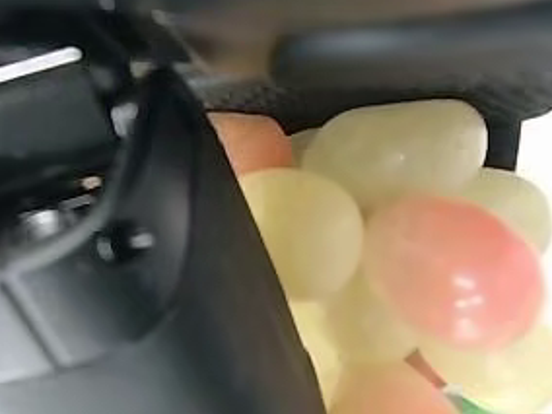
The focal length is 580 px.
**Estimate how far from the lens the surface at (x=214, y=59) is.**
6.2 centimeters.

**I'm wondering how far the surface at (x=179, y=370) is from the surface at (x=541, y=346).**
7.9 centimeters.

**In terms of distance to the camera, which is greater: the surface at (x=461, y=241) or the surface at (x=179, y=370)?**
The surface at (x=461, y=241).

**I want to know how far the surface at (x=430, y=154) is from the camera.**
8.8 centimeters.

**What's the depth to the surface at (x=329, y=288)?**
9.7 centimeters.

